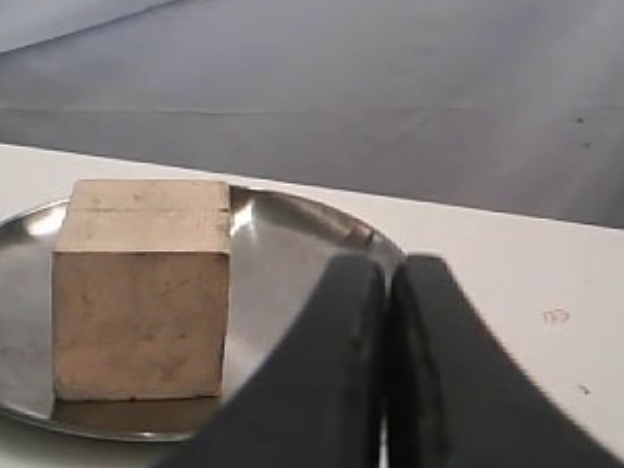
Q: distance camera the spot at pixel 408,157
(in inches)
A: Close to 51.5 inches.
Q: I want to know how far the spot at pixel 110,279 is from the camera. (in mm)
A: It's roughly 473 millimetres from the lens.
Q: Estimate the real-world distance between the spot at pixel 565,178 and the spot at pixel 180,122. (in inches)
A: Close to 19.8 inches.
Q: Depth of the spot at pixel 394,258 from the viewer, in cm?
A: About 61.6 centimetres.
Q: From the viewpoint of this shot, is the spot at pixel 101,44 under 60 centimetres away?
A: no
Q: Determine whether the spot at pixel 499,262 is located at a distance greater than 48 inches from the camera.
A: no
